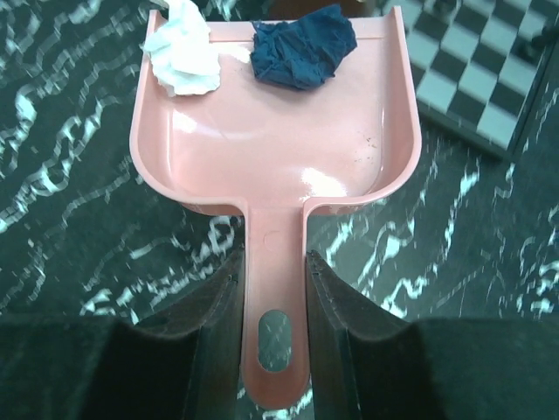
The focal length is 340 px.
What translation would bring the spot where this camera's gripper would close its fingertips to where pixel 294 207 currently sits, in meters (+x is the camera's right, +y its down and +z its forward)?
(0.008, -0.022, 0.003)

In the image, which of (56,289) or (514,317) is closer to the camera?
(56,289)

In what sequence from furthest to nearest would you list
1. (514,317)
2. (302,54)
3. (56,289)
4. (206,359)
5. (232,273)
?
(514,317) → (56,289) → (302,54) → (232,273) → (206,359)

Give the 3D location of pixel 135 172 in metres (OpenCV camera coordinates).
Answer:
(-0.133, -0.037, 0.314)

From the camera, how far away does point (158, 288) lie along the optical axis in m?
0.29

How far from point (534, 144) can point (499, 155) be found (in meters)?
0.07

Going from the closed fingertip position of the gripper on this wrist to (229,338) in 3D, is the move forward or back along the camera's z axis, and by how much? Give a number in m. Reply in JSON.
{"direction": "back", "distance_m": 0.058}

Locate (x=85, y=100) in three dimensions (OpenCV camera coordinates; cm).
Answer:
(-18.7, -10.9, 32.6)

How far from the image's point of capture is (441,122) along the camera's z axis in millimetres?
340

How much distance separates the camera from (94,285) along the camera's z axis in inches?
11.28

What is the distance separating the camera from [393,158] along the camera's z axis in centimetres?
17.9

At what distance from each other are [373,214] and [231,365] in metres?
0.26

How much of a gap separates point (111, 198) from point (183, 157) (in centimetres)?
15.5

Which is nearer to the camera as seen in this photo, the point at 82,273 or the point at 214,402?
the point at 214,402

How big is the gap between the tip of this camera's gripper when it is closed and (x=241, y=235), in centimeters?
16.5

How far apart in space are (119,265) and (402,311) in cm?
25.4

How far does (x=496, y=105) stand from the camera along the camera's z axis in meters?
0.35

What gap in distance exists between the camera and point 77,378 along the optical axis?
31 millimetres

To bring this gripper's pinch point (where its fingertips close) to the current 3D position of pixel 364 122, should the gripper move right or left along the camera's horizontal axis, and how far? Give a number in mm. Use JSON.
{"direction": "right", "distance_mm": 49}

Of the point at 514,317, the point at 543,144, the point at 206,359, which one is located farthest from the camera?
the point at 543,144

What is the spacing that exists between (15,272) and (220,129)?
230 millimetres

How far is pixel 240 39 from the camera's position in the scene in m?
0.20

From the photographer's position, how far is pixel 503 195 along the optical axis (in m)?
0.35

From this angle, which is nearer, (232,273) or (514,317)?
(232,273)

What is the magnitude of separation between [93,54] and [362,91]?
0.941ft

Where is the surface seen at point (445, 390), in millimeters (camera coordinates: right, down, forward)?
(15, 16, 31)

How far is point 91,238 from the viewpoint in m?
0.30
